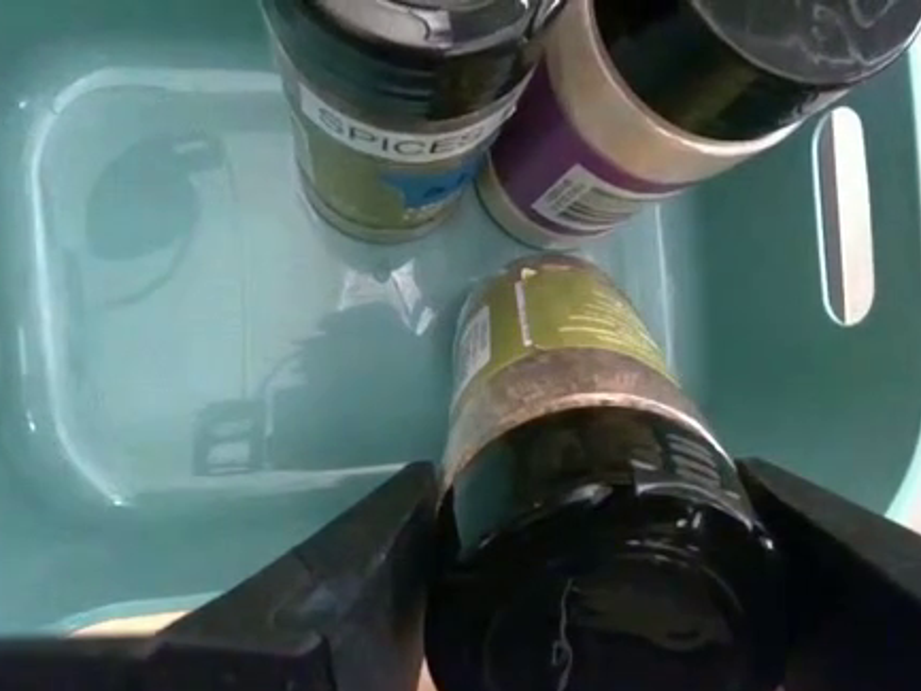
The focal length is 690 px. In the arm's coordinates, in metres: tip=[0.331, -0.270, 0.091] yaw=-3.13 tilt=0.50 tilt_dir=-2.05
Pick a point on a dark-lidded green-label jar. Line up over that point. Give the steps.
Dark-lidded green-label jar: pixel (575, 468)
Where the gripper would land: (575, 500)
Gap right in the image ≈ -0.010 m
Gap up in the image ≈ 0.006 m
Image right, in the arm's axes = (cos(yaw), sin(yaw)) = (cos(-3.13), sin(-3.13)) = (-1.000, -0.012)
Image up, in the arm's axes = (-sin(yaw), cos(yaw)) = (0.012, -1.000)
Move = gap right * image right + gap up * image up = -0.010 * (-1.000, -0.012) + 0.006 * (0.012, -1.000) = (0.010, -0.006) m
Goal = tip + move = (0.331, -0.270) + (0.010, -0.006) = (0.341, -0.276) m
Length of the move = sqrt(0.010^2 + (-0.006)^2) = 0.012 m
Lined up already (within 0.02 m)? 0.012 < 0.02, so yes
